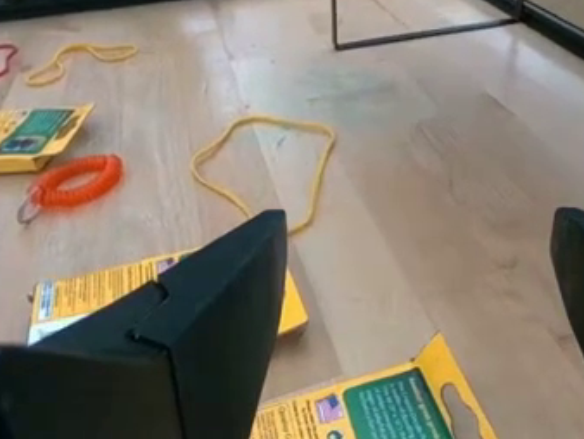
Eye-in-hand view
**how far left or right do the fingers have to go to be in line with the green label at (389, 403)**
Probably 0.1 centimeters to the left.

**On the wrist camera, does the arm need to shift up or down to be pointed dead at the green label at (389, 403)?**
Move down in the image.

**What is the depth value of the green label at (389, 403)?**
The camera is 21.9 centimeters from the green label at (389, 403).

